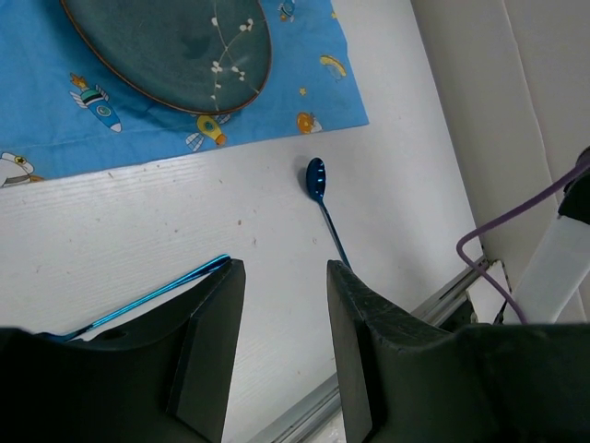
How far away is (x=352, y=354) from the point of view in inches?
3.27

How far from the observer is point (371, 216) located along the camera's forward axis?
0.535m

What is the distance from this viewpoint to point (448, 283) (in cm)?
65.4

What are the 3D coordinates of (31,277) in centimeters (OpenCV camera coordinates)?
(-19.3, 3.7, 25.9)

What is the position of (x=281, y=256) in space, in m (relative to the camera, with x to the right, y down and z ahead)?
(-0.018, 0.033, 0.413)

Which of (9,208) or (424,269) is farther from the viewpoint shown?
(424,269)

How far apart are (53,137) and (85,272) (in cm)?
11.0

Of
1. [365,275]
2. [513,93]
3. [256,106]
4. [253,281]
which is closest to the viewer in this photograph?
[253,281]

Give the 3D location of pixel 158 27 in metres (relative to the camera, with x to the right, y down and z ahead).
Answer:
(-0.136, -0.195, 0.349)

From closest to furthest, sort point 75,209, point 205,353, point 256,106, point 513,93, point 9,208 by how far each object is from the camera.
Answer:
point 205,353
point 9,208
point 75,209
point 256,106
point 513,93

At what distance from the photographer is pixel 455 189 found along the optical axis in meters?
0.742

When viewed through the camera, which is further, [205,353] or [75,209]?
[75,209]

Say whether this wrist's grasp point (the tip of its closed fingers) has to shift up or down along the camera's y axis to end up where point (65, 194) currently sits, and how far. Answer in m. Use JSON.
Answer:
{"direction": "up", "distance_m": 0.042}

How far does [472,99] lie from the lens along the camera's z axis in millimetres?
766

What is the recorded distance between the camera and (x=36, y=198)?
26.9 centimetres

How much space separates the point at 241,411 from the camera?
34.9 centimetres

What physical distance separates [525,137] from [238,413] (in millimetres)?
730

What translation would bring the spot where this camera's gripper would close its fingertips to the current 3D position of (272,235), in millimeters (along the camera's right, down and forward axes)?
(-23, -6, 260)

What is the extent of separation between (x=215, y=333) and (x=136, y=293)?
0.774 ft

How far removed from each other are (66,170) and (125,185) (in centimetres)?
4.5

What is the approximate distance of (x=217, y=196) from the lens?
14.62 inches

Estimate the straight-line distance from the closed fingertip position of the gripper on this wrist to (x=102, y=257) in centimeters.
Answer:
20.9

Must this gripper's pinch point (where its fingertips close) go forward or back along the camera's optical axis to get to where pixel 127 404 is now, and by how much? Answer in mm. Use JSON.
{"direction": "back", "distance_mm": 93}

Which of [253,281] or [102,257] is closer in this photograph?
[102,257]

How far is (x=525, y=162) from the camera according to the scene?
729 millimetres

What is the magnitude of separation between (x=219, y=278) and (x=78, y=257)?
21.9 cm

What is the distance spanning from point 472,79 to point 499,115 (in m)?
0.095
